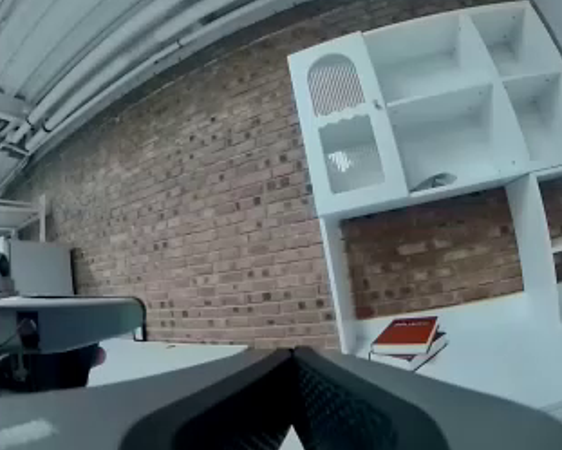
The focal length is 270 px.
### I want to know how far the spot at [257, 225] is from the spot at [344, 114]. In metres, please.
~0.68 m

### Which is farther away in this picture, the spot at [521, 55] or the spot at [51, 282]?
It's the spot at [51, 282].

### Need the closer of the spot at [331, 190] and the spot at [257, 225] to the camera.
Looks like the spot at [331, 190].

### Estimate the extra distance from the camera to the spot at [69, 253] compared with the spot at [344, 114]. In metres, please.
Roughly 1.08 m.

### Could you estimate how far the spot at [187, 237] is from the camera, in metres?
Close to 1.50 m.

